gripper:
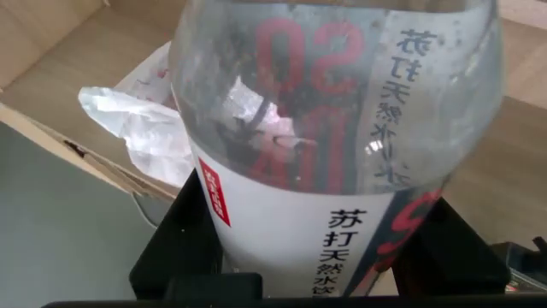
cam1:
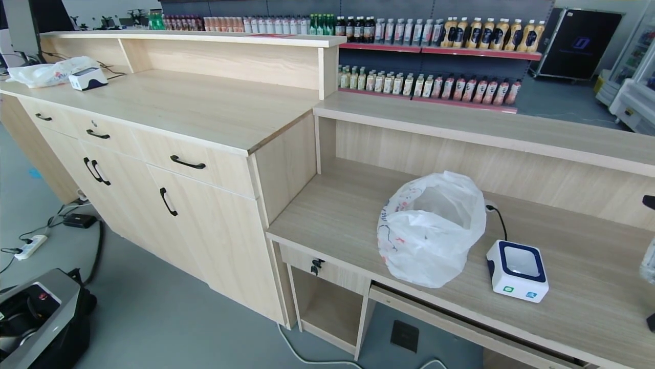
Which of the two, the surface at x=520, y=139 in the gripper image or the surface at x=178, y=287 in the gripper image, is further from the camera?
surface at x=520, y=139 in the gripper image
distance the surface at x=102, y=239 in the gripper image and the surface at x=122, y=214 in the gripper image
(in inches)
4.4
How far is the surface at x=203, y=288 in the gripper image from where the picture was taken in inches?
2.4
